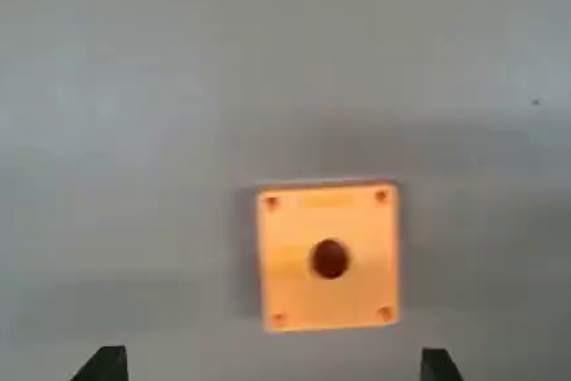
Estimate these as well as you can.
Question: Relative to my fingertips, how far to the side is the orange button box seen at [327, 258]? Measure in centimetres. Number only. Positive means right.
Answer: 1.9

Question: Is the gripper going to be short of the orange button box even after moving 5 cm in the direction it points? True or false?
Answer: true

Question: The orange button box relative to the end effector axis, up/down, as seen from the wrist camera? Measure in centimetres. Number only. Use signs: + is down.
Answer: -0.3

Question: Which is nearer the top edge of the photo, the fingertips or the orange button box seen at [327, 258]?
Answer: the orange button box seen at [327, 258]

